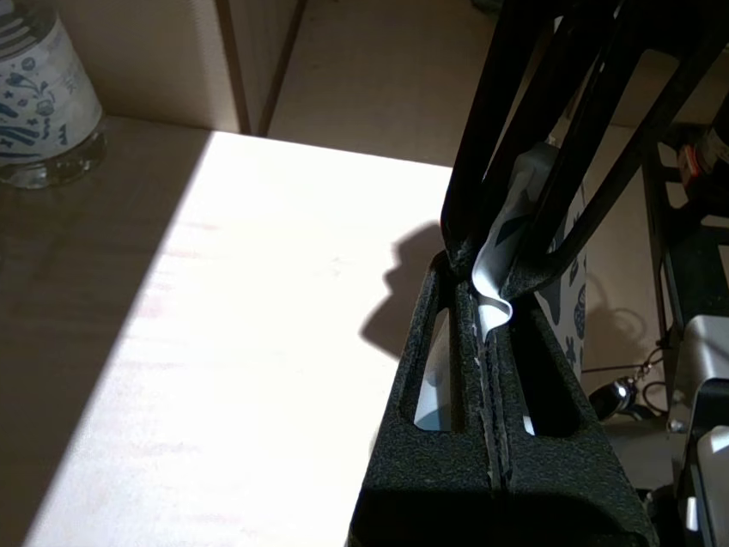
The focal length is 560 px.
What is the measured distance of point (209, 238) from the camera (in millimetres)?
305

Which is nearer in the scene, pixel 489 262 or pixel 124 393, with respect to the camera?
pixel 489 262

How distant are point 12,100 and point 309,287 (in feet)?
0.51

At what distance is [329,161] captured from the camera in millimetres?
338

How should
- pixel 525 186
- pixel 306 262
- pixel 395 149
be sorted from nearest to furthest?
1. pixel 525 186
2. pixel 306 262
3. pixel 395 149

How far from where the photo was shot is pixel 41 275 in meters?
0.29

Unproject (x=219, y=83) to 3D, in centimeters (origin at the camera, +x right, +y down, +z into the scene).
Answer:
(-7.8, -10.4, 31.9)

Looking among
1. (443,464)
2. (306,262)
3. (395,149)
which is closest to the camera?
(443,464)

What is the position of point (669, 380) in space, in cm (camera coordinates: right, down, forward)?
(23.7, 8.3, 40.9)

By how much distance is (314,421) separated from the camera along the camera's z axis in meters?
0.25

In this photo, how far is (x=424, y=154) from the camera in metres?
1.40

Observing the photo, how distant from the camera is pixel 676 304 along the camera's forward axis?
1.319ft

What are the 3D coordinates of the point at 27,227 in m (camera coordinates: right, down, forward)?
(-0.170, -0.024, 0.305)

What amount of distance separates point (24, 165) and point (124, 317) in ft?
0.32

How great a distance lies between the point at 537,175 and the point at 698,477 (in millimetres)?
359

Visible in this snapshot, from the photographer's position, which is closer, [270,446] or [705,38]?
[705,38]

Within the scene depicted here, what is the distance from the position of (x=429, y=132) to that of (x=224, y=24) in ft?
3.93

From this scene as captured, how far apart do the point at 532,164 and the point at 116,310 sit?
23.8 centimetres

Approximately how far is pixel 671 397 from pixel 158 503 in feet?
1.18

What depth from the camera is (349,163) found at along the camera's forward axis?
33.8 centimetres

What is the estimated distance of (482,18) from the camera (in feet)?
5.71

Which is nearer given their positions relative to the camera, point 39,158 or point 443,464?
point 443,464

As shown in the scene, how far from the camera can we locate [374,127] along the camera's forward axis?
1436 mm
